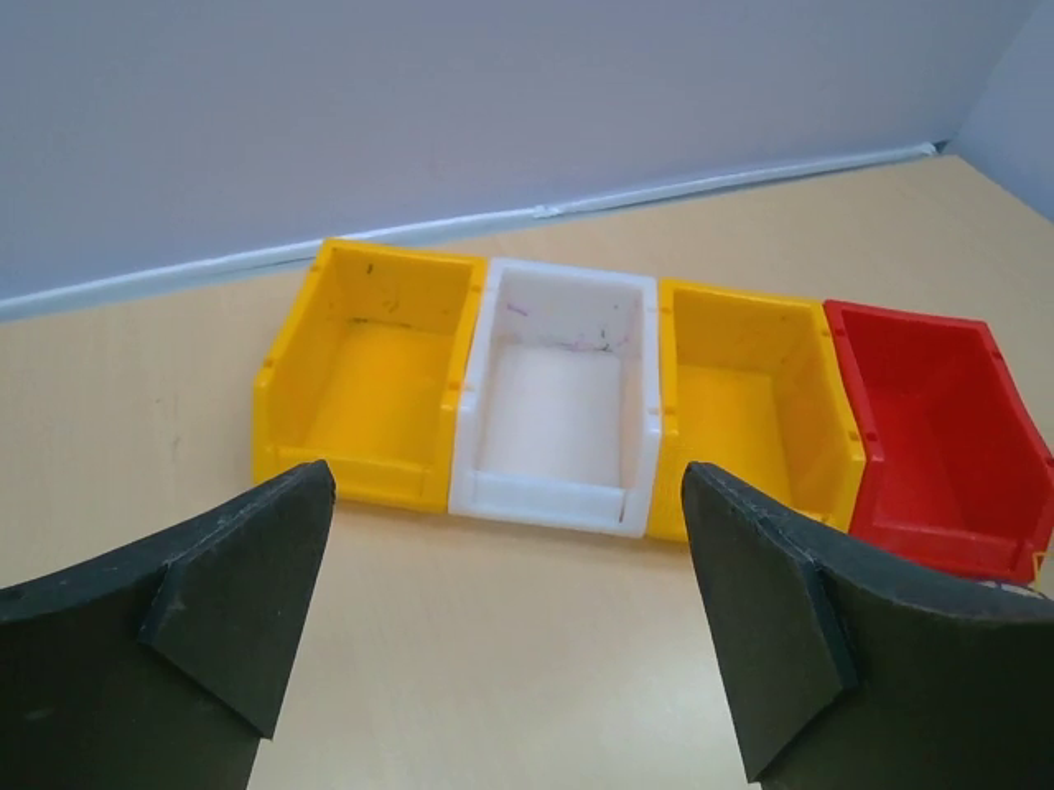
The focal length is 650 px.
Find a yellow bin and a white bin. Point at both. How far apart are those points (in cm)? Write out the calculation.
Yellow bin: at (356, 390), depth: about 47.2 cm
White bin: at (562, 404), depth: about 47.9 cm
Offset in the image plane: about 15.1 cm
Depth offset = 47.9 - 47.2 = 0.7 cm
Total distance = sqrt(offset in the image plane^2 + depth offset^2) = sqrt(15.1^2 + 0.7^2) = 15.1 cm
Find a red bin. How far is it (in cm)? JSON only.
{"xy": [957, 486], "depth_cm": 45.5}
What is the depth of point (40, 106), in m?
0.421
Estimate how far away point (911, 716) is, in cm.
6.4
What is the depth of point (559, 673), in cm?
36.4
